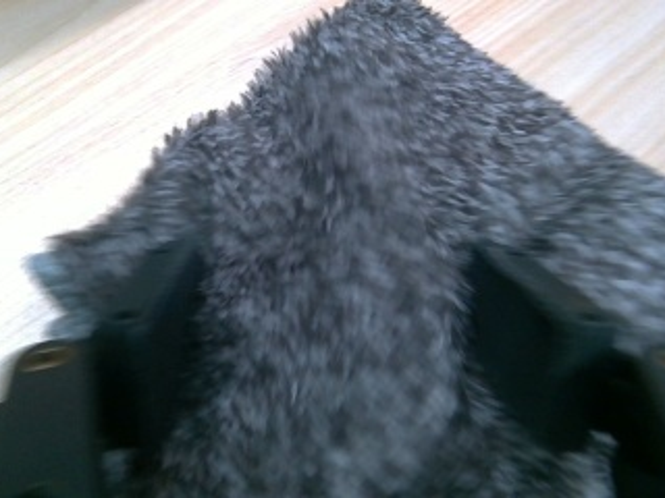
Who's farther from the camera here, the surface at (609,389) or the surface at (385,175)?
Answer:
The surface at (385,175) is the more distant one.
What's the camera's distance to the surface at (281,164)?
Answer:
I'd estimate 10.9 cm.
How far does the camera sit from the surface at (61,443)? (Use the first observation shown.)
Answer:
Somewhere near 4.8 cm.
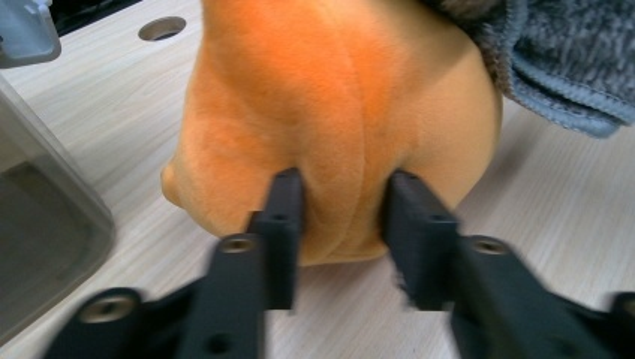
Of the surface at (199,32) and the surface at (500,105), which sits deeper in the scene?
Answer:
The farther one is the surface at (199,32).
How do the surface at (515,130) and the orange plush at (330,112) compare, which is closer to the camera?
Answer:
I'd say the orange plush at (330,112).
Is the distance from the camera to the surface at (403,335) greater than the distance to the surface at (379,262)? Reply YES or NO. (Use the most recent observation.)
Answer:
NO
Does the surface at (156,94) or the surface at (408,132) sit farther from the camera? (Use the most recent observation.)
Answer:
The more distant is the surface at (156,94).
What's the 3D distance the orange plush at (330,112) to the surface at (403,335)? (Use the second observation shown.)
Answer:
Roughly 10.5 cm in a straight line.
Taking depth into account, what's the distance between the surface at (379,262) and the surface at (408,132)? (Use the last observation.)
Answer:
8.7 cm or so.
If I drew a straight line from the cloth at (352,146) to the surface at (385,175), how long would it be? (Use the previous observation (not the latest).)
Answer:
It's about 1.1 cm.
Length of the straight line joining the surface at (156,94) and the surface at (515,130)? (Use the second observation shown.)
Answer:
Somewhere around 27.1 cm.
